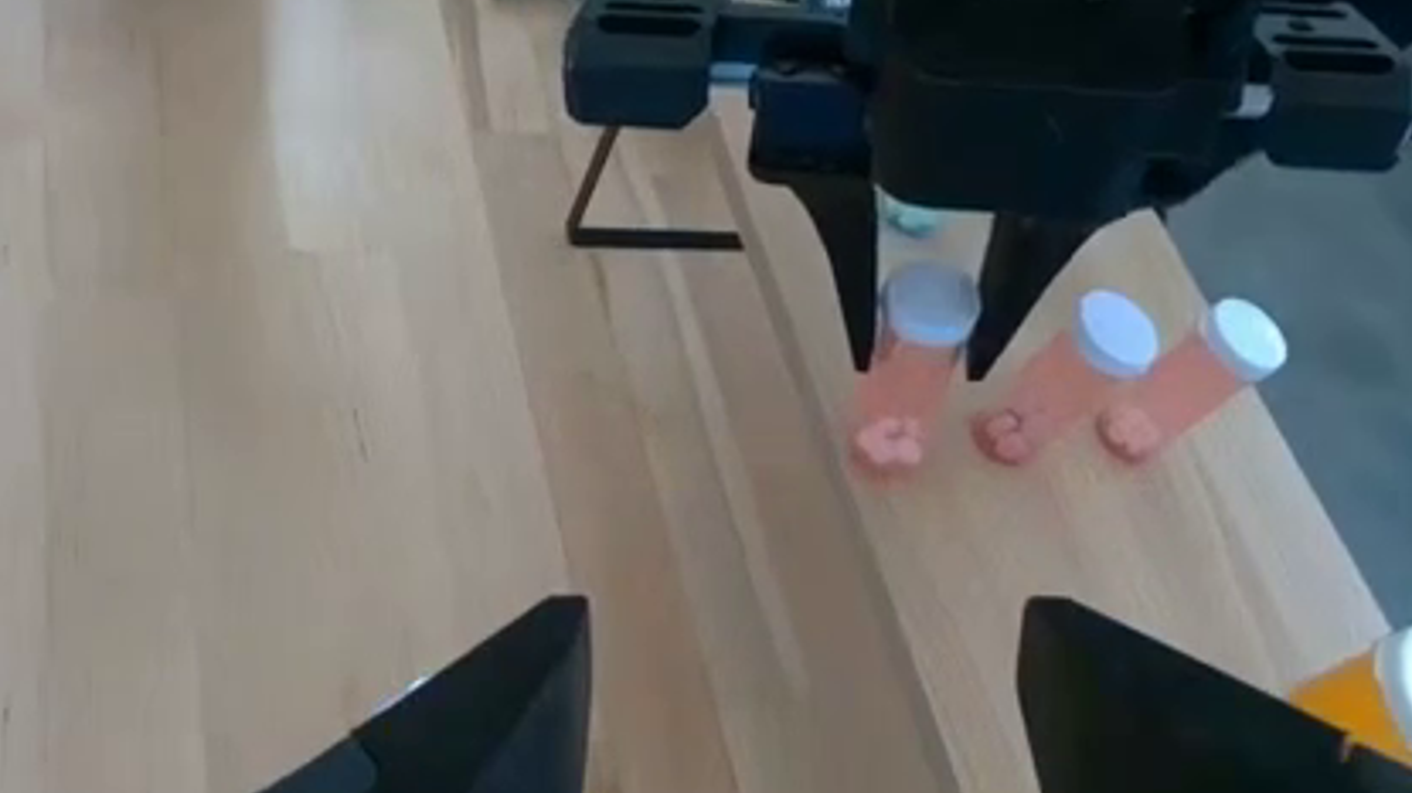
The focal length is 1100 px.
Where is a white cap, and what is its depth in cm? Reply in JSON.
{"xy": [1246, 342], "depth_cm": 33.2}
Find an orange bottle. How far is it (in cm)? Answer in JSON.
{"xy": [930, 294], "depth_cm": 29.4}
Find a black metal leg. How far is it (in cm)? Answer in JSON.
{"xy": [590, 236], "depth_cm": 54.8}
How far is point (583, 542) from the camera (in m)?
0.460
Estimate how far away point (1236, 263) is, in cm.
240.7
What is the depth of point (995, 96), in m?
0.182
